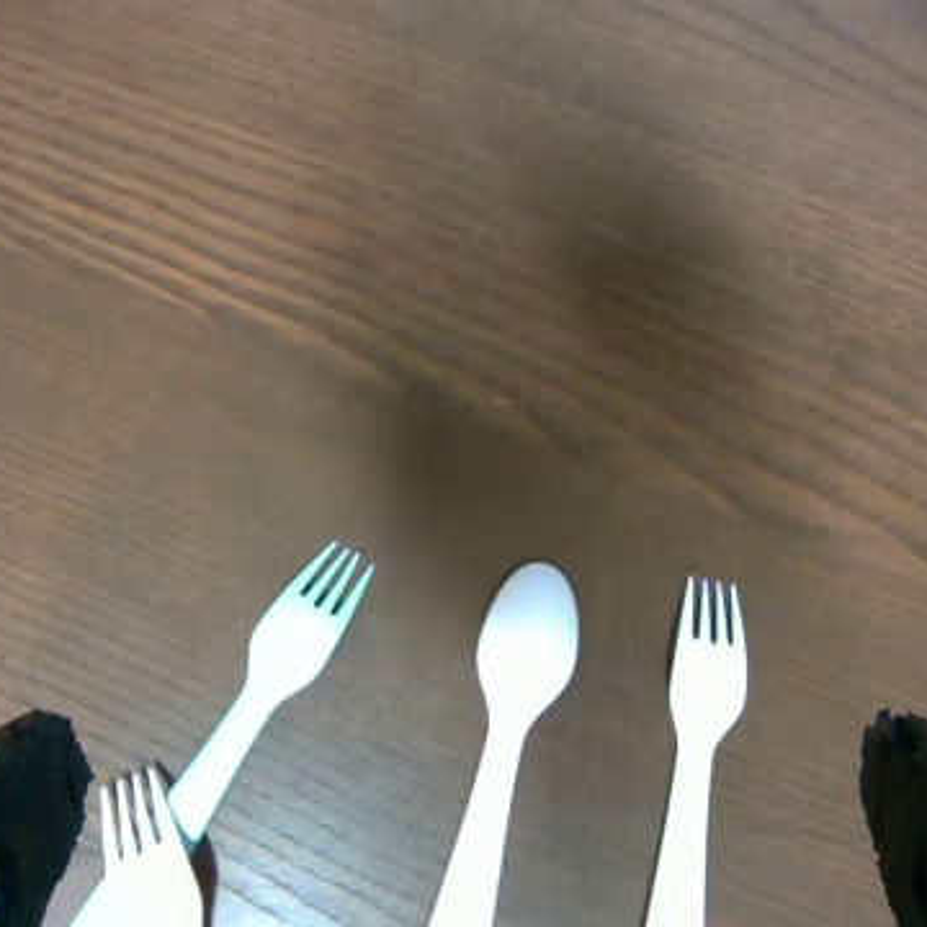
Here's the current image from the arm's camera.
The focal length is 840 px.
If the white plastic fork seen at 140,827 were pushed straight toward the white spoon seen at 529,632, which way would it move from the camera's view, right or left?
right
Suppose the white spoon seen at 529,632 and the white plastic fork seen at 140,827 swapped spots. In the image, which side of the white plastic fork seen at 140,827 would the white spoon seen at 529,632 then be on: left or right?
left
